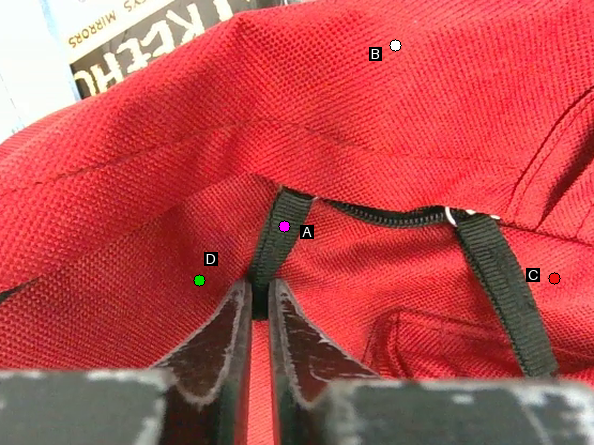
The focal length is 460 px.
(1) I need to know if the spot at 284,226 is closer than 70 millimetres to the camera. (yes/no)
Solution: No.
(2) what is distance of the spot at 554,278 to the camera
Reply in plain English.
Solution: 132 millimetres from the camera.
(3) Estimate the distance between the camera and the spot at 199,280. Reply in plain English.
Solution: It's about 135 millimetres away.
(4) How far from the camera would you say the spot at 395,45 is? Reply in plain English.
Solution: It's about 109 millimetres away.
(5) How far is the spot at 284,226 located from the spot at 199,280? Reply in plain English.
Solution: About 30 millimetres apart.
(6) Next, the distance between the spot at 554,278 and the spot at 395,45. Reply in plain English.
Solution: Best guess: 78 millimetres.
